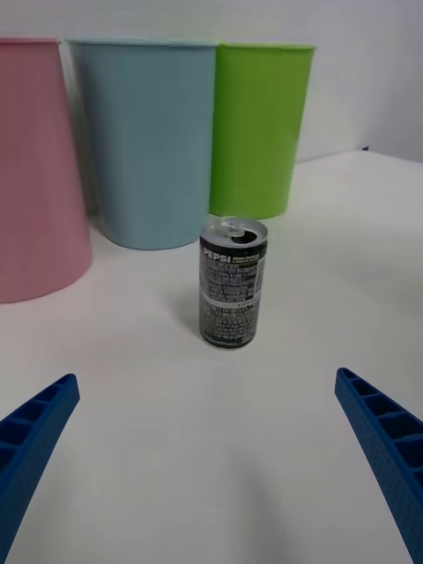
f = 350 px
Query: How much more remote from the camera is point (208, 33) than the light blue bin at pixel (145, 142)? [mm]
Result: About 137 mm
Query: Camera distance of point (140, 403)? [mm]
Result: About 254 mm
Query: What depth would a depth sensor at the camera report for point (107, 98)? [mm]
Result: About 348 mm
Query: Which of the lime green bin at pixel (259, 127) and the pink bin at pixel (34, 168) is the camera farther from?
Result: The lime green bin
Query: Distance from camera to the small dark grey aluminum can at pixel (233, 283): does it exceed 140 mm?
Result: Yes
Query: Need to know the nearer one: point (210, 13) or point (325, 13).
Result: Point (210, 13)
